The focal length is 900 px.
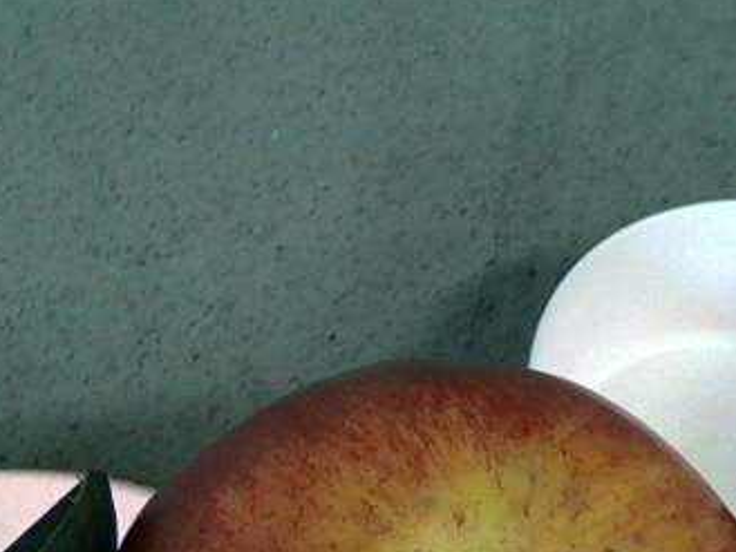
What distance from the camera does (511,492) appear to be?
0.079 metres

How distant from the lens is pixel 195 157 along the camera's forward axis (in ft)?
0.979

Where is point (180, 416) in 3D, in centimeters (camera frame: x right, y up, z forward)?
(-5.0, -3.8, 23.6)

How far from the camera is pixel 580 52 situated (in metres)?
0.332

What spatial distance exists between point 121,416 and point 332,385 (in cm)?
15.8

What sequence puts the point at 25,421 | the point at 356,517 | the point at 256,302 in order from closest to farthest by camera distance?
the point at 356,517, the point at 25,421, the point at 256,302

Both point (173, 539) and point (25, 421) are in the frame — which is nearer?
point (173, 539)

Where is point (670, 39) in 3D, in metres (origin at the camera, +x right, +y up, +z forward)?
(0.111, 0.087, 0.337)

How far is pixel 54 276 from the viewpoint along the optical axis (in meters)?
0.266

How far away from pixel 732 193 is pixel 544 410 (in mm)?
229

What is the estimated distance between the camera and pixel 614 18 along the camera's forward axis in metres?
0.345

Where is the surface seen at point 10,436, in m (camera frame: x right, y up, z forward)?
(-0.095, -0.043, 0.232)

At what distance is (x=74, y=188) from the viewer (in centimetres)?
28.9

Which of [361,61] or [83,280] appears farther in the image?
[361,61]

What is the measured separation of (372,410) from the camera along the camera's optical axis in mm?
86

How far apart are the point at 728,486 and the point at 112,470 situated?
0.156 meters

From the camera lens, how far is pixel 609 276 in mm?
221

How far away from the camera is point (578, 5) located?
350 mm

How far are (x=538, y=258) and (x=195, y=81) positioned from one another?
14.0 cm

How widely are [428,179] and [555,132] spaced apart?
49 mm

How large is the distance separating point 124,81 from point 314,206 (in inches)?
3.71

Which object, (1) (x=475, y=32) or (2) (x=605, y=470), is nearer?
(2) (x=605, y=470)

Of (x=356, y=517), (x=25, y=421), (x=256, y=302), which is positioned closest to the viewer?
(x=356, y=517)
